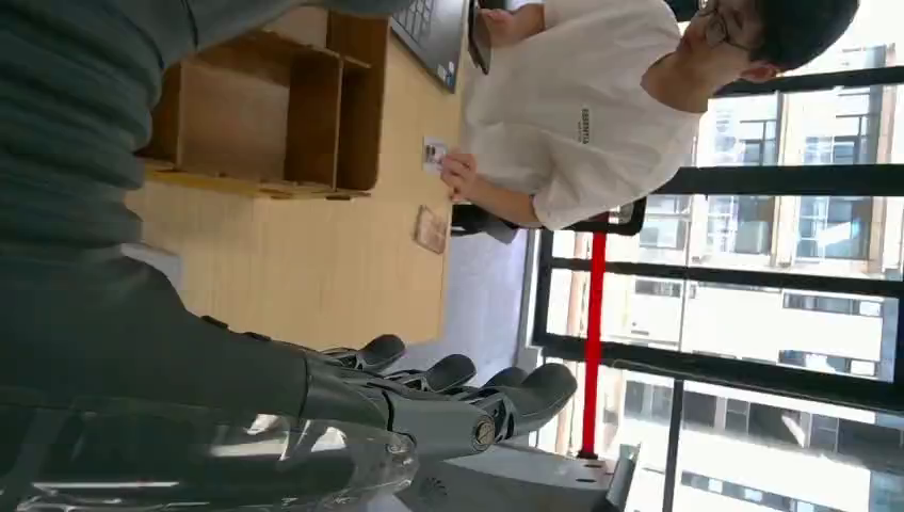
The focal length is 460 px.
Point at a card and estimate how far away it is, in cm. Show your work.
Location: (434, 146)
Edges: (436, 139), (436, 174)
Apparent size = 174 - 139 = 35 px
Actual size: about 5.4 cm
Distance = focal length * actual size / apparent size = 460 * 5.4 / 35 = 71.0 cm
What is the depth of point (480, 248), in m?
2.692
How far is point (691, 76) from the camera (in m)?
0.893
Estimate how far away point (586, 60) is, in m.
1.022
